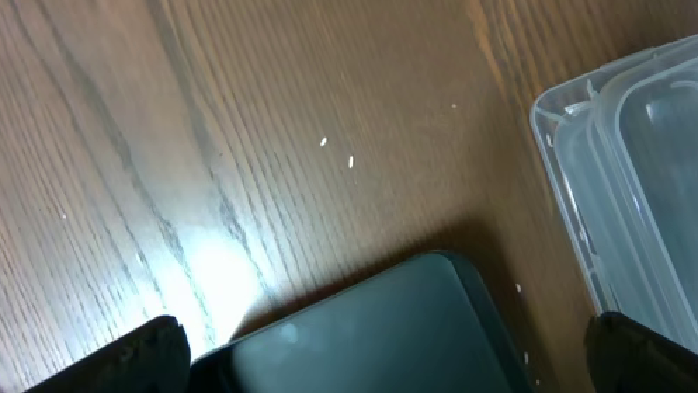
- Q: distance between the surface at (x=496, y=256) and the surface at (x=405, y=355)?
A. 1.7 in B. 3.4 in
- B.
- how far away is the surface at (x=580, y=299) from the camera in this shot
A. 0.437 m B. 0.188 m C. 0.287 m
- C.
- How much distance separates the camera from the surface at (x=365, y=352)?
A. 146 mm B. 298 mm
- B.
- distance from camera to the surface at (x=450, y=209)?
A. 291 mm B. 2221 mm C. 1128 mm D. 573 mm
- A.
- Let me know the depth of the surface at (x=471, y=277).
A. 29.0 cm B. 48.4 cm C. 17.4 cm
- A.
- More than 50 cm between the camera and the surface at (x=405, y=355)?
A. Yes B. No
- B.
